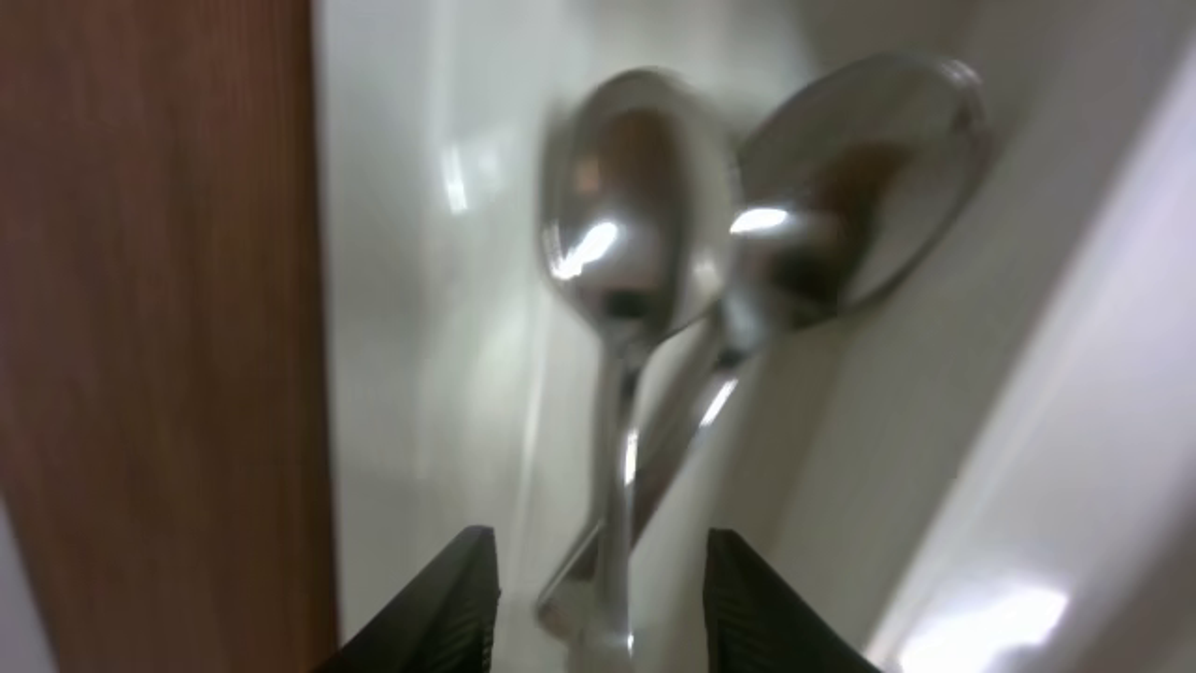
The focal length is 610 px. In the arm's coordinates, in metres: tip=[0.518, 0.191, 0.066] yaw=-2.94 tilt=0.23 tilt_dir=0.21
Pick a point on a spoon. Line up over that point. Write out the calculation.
Spoon: at (632, 240)
Spot straight below the gripper: (652, 371)
Error right in the image ≈ -0.003 m
Error up in the image ≈ 0.039 m
Image right, in the arm's axes = (cos(yaw), sin(yaw)) = (cos(-2.94), sin(-2.94)) = (-0.980, -0.200)
Image up, in the arm's axes = (-sin(yaw), cos(yaw)) = (0.200, -0.980)
Move = error right * image right + error up * image up = -0.003 * (-0.980, -0.200) + 0.039 * (0.200, -0.980) = (0.011, -0.038) m
New position = tip + move = (0.518, 0.191) + (0.011, -0.038) = (0.529, 0.153) m
Distance to move = sqrt(0.011^2 + (-0.038)^2) = 0.040 m
Lined up already (within 0.02 m)? 0.040 >= 0.02, so no
